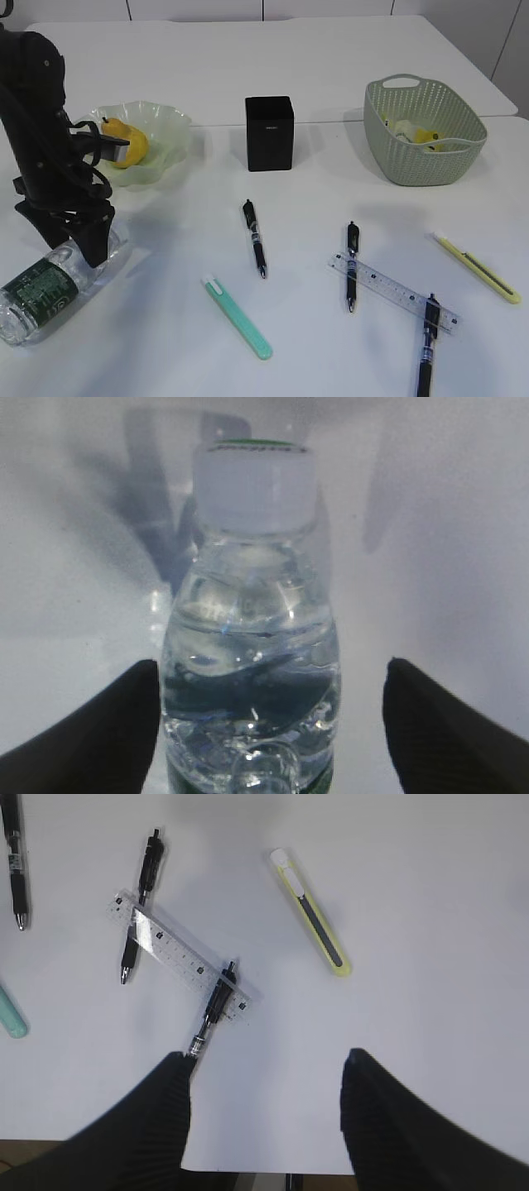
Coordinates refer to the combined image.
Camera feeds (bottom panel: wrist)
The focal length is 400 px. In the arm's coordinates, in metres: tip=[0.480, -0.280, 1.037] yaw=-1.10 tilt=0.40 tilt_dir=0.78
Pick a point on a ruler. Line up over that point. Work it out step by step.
Ruler: pixel (184, 956)
Going straight down, the gripper lands at: (290, 991)
Offset right in the image ~ -0.096 m
Offset up in the image ~ 0.032 m
Image right, in the arm's axes = (cos(yaw), sin(yaw)) = (cos(-1.10), sin(-1.10)) = (0.454, -0.891)
Image up, in the arm's axes = (-sin(yaw), cos(yaw)) = (0.891, 0.454)
Move = offset right * image right + offset up * image up = -0.096 * (0.454, -0.891) + 0.032 * (0.891, 0.454) = (-0.015, 0.100) m
Target = tip + move = (0.480, -0.280) + (-0.015, 0.100) = (0.465, -0.180) m
Length of the move = sqrt((-0.015)**2 + 0.100**2) = 0.101 m
Lined up already (within 0.02 m)? 0.101 >= 0.02, so no
